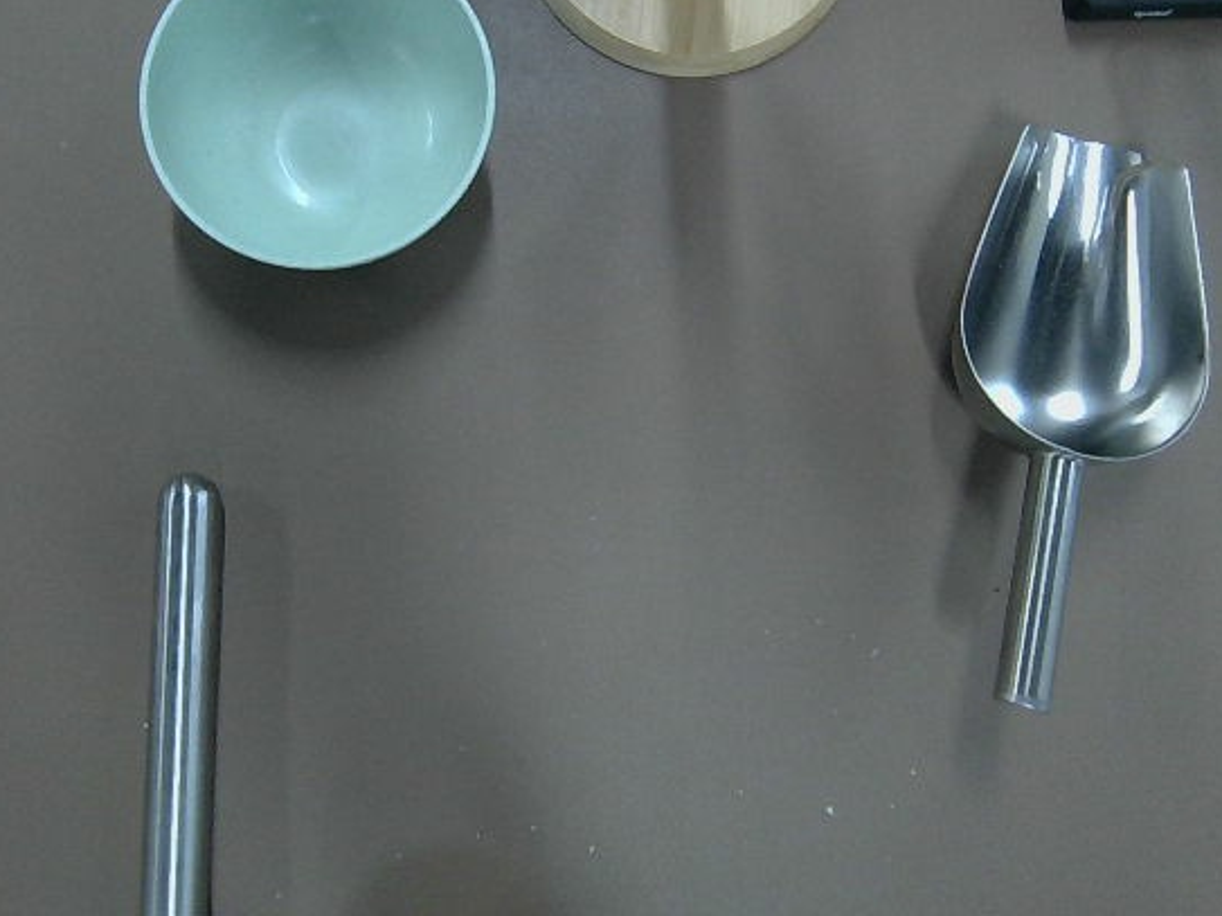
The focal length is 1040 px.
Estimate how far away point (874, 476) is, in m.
0.43
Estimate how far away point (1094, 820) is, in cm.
41.9
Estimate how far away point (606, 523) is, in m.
0.43
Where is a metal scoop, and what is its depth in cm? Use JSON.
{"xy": [1081, 340], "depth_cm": 41.6}
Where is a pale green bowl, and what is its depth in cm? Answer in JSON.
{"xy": [316, 93], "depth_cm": 44.4}
